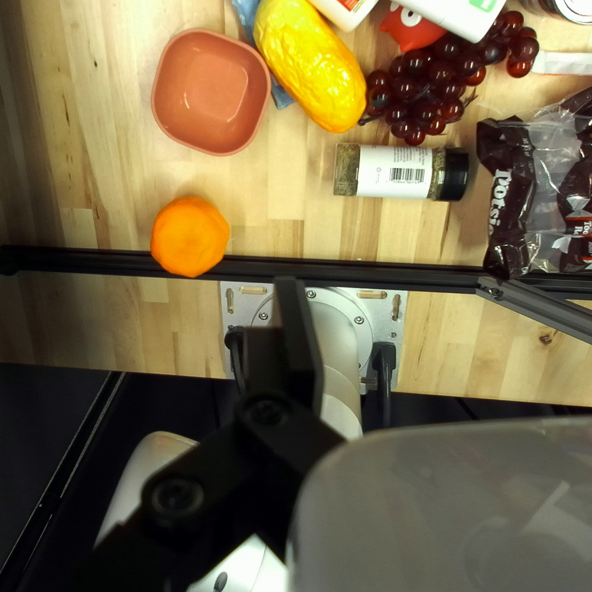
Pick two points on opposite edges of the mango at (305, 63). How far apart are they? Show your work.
Real size ~ 5.4 cm
Endpoints: (281, 84), (338, 37)
Size in the image = sqrt((338 - 281)**2 + (84 - 37)**2) = 74 px
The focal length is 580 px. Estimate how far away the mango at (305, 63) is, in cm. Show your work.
Depth = focal length * real size / size in the image = 580 * 5.4 / 74 = 42.3 cm
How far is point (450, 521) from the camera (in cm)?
6.6
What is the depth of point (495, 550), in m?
0.063
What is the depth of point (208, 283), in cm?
60.5
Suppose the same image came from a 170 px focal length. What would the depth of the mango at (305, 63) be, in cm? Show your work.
Depth = focal length * real size / size in the image = 170 * 5.4 / 74 = 12.4 cm
